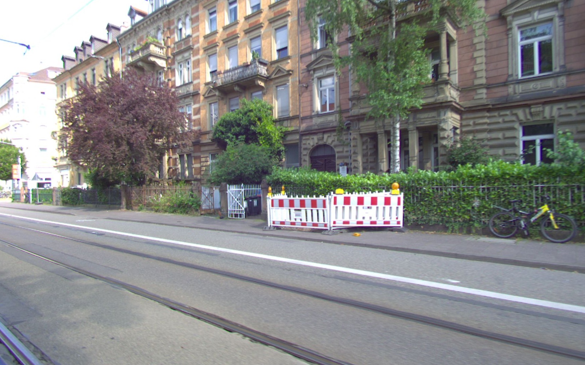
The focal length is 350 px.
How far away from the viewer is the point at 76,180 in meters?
41.3

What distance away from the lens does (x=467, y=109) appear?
14.8 meters

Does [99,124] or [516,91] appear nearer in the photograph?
[516,91]

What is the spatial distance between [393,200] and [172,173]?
2224 centimetres

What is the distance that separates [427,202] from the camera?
34.1 feet

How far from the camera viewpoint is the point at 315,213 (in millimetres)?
12911

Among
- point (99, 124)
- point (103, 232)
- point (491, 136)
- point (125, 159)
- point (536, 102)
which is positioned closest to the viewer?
point (103, 232)

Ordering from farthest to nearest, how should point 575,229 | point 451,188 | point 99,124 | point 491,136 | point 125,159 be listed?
point 125,159
point 99,124
point 491,136
point 451,188
point 575,229

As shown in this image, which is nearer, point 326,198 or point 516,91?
point 326,198

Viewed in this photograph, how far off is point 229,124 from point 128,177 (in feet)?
22.7

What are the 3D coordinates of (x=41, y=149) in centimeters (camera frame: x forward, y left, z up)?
(5810, 4323, 548)

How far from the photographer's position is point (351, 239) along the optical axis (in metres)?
9.29

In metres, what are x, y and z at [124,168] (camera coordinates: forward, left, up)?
(21.28, 10.47, 0.87)

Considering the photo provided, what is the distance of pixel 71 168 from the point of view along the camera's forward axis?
41.8 m

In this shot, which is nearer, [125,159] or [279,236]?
[279,236]

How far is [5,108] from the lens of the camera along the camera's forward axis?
6160 cm

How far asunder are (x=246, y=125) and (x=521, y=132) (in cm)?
1306

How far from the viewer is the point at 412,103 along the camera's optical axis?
41.1 ft

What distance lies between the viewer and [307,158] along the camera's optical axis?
20.2 meters

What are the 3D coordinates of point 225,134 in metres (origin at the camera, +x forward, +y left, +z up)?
(21.58, 4.15, 2.88)

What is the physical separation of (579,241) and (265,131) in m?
14.8

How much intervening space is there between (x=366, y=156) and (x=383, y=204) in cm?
755

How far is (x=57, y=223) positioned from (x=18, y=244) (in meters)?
6.67
